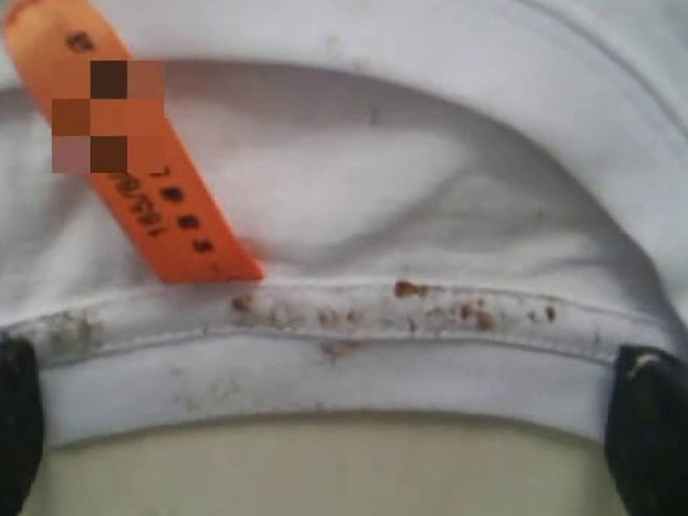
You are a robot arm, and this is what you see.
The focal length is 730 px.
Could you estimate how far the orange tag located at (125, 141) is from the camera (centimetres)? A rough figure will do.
10
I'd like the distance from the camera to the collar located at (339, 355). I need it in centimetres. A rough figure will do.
12
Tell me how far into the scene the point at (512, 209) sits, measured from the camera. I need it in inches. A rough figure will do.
5
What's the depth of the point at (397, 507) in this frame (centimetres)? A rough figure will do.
14
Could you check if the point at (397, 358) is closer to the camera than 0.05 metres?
no
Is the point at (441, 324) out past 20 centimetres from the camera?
no
